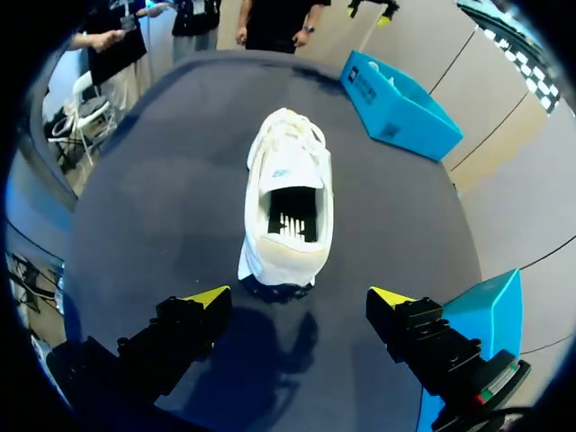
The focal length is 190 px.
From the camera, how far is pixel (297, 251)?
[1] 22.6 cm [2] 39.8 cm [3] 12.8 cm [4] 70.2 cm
[3]
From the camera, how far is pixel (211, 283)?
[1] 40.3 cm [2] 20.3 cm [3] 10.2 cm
[2]
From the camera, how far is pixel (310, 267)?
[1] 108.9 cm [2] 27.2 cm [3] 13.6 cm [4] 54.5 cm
[3]
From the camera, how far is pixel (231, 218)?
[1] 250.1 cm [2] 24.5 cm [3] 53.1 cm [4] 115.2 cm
[2]
